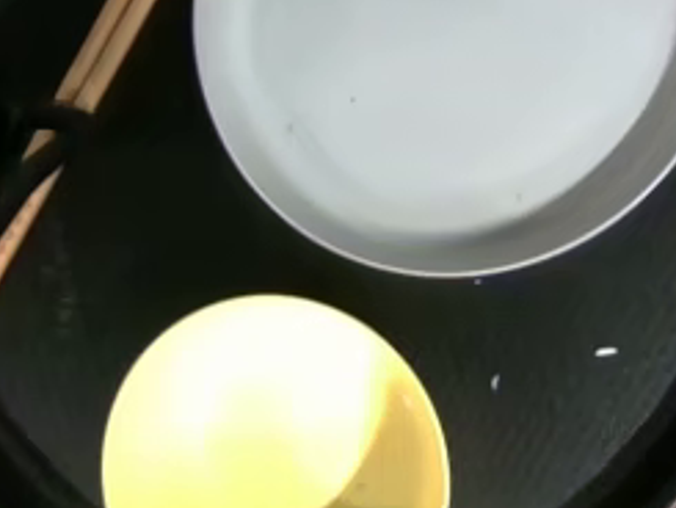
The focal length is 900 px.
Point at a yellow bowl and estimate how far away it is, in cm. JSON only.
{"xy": [277, 476], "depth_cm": 32.8}
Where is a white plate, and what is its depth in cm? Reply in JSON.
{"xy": [462, 23], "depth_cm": 31.9}
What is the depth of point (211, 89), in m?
0.325
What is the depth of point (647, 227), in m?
0.308
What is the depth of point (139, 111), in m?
0.352
